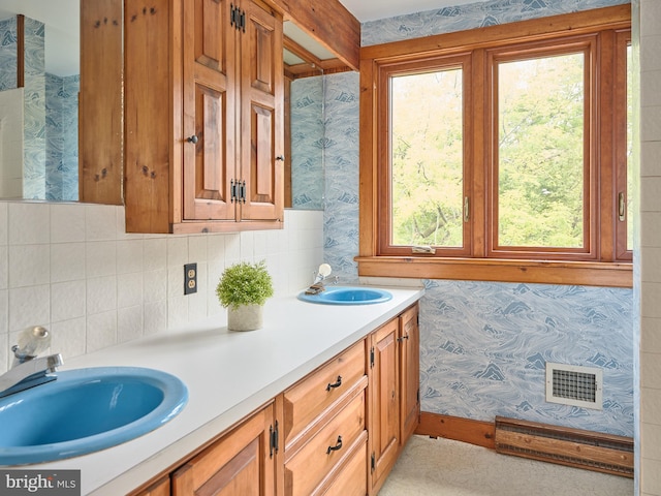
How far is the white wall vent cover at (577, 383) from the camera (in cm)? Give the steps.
Endpoints: (545, 386), (602, 386)
Actual size ≈ 30.6 cm
Size in the image = 602 - 545 = 57 px
Focal length ≈ 470 px
Distance from the camera = focal length * actual size / size in the image = 470 * 30.6 / 57 = 252.3 cm
